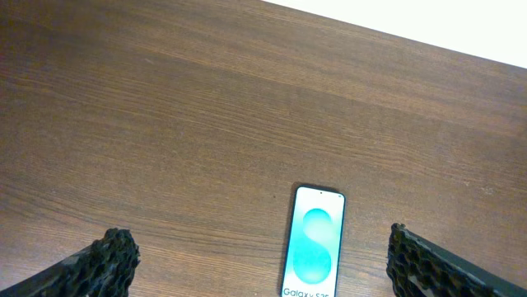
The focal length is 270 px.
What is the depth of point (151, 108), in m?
0.402
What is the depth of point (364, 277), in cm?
38.3
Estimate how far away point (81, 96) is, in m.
0.394
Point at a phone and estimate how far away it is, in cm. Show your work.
Position in the image: (317, 221)
Endpoints: (289, 240), (340, 245)
Apparent size = sqrt((340 - 289)^2 + (245 - 240)^2) = 51 px
True size: about 7.4 cm
Distance from the camera = focal length * true size / apparent size = 270 * 7.4 / 51 = 39.2 cm
